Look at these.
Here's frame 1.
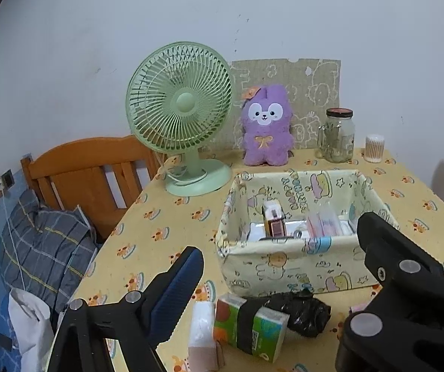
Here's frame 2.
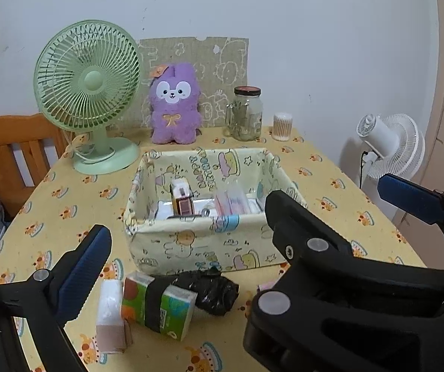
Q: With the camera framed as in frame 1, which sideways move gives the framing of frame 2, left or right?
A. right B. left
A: A
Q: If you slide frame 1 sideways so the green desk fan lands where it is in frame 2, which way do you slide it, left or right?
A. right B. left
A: B
